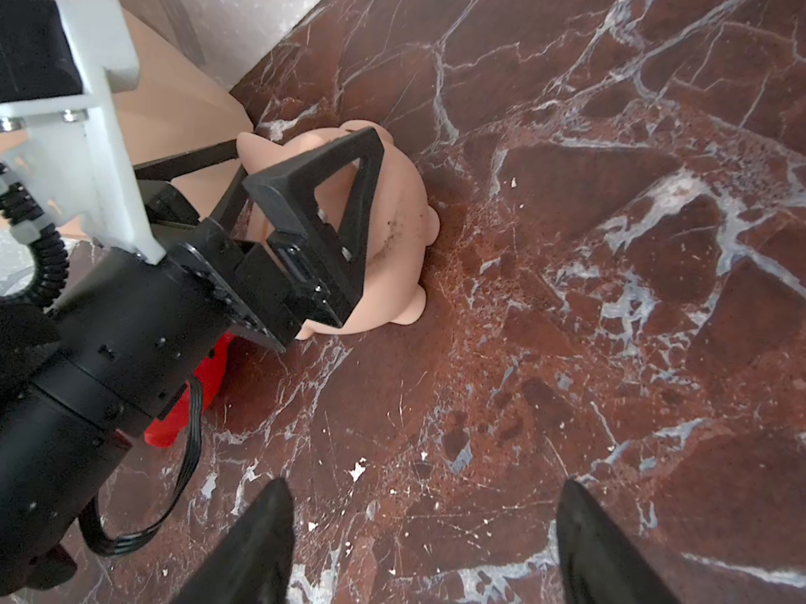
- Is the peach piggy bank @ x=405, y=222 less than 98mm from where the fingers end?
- no
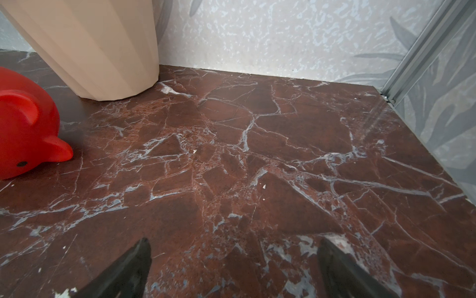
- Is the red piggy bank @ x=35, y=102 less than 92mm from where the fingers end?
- no
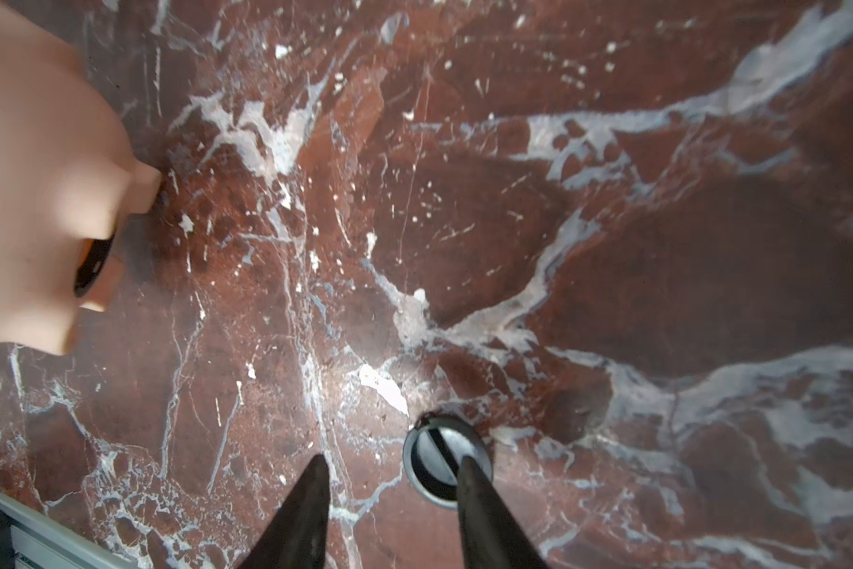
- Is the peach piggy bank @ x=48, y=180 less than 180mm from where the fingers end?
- yes
